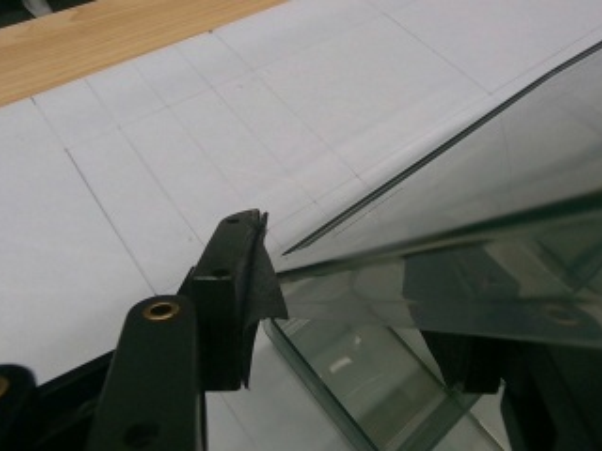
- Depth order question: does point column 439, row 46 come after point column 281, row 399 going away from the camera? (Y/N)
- Y.
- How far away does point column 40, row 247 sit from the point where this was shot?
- 20.0 cm.
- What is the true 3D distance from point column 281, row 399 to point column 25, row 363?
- 11.3 cm.
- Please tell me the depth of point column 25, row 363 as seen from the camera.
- 16.1 cm.
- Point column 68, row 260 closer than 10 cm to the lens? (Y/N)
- N.
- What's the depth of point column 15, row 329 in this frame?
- 16.8 cm.
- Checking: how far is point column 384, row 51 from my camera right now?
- 36.1 cm.
